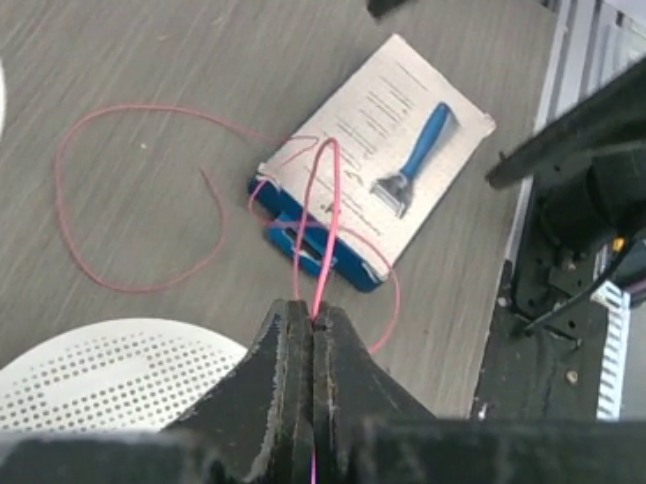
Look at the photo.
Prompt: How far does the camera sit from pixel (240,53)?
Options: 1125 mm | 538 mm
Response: 538 mm

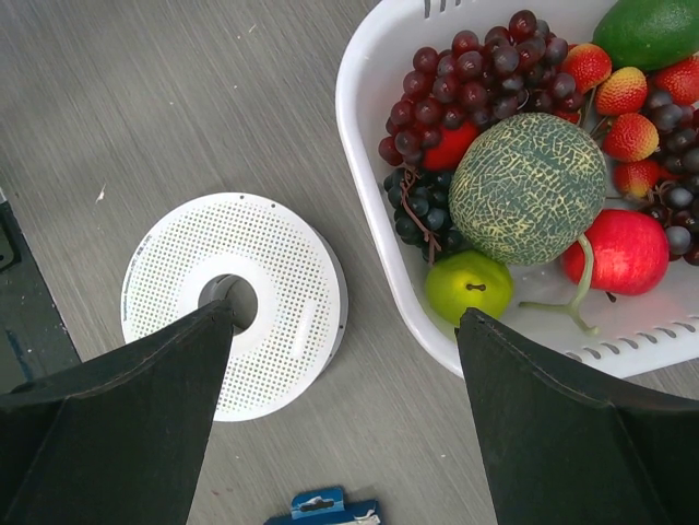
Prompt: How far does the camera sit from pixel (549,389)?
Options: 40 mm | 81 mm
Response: 81 mm

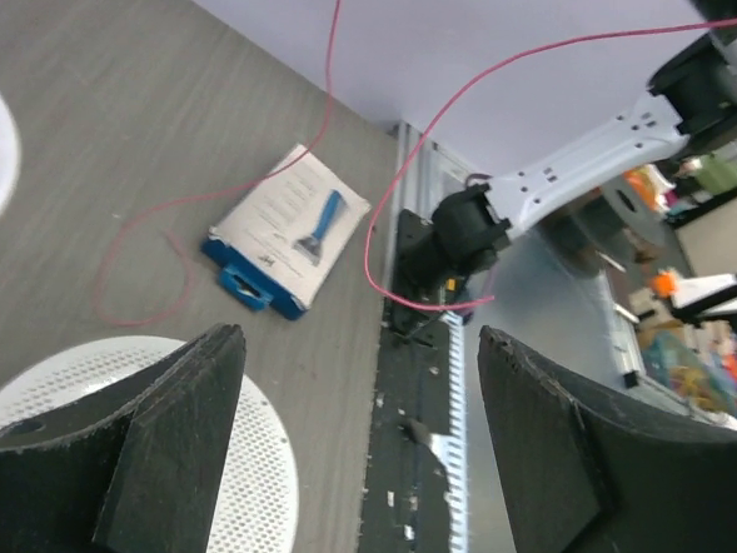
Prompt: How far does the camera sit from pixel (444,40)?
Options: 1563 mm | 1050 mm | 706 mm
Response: 706 mm

